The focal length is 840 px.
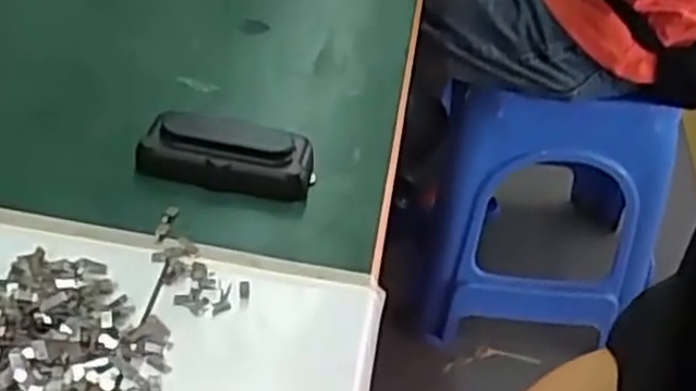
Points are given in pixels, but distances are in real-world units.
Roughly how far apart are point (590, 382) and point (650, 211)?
2.951 feet

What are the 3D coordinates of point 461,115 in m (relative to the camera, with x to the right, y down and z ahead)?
(0.161, -0.112, 1.200)

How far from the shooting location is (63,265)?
1.542 feet

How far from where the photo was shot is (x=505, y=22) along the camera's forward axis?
1.034 metres

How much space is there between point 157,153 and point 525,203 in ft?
3.948

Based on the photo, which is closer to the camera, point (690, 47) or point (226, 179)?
point (226, 179)

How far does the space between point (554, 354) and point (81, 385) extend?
1.072m

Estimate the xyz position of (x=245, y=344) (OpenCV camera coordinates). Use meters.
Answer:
(-0.055, 0.080, 0.450)

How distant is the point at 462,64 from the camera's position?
1078 mm

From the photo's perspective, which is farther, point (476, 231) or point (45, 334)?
point (476, 231)

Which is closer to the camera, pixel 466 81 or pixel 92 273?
pixel 92 273

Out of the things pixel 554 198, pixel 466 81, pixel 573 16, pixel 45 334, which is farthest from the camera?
pixel 554 198

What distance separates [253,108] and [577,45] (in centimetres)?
56.6

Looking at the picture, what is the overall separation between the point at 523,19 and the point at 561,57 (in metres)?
0.066

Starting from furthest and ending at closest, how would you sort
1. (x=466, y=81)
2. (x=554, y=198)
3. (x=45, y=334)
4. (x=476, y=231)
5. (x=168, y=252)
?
(x=554, y=198)
(x=476, y=231)
(x=466, y=81)
(x=168, y=252)
(x=45, y=334)

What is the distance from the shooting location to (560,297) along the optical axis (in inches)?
50.65

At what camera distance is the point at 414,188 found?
1.286 meters

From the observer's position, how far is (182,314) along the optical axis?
0.455m

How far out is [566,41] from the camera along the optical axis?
1.025 metres

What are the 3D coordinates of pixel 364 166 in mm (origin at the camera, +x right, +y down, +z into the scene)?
(11, -19, 569)

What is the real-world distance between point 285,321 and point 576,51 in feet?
2.279

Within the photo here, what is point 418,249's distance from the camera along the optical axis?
4.301ft

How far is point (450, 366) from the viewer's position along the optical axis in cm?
133.9
